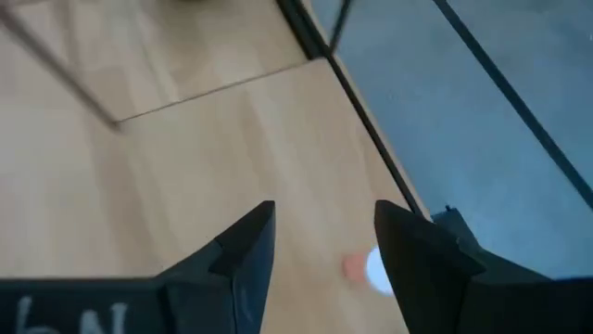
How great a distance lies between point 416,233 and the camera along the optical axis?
79mm

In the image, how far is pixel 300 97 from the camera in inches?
10.81

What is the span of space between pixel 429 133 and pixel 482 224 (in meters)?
0.422

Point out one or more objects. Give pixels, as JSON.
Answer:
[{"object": "white cap", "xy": [379, 273]}]

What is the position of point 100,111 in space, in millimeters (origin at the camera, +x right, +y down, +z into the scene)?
(-195, -54, 297)

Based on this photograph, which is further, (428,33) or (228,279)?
(428,33)

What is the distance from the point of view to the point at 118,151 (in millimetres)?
286

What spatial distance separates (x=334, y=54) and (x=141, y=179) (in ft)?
0.675

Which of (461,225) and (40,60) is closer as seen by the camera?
(40,60)

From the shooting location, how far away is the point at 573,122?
1.416 metres

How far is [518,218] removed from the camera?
3.947 feet

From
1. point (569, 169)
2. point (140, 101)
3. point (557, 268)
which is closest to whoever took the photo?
point (140, 101)

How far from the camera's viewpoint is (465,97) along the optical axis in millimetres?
1380

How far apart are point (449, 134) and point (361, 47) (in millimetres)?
560

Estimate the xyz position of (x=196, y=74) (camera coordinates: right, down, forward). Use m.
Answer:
(-0.107, -0.098, 0.322)

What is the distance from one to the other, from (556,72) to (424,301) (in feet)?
6.521

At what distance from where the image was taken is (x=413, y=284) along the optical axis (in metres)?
0.079

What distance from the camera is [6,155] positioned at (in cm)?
27.3
